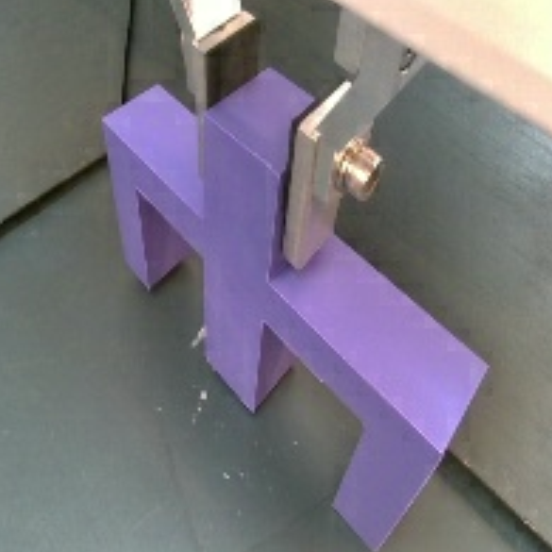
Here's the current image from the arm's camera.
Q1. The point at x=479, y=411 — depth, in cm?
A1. approx. 18.5 centimetres

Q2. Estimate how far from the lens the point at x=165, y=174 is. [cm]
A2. approx. 18.1 centimetres

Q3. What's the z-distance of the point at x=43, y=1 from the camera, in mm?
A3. approx. 254 millimetres

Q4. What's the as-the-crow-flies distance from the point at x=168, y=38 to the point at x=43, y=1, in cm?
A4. approx. 7.5 centimetres

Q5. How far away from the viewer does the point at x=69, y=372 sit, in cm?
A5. approx. 20.2 centimetres

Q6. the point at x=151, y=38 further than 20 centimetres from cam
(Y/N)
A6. Y

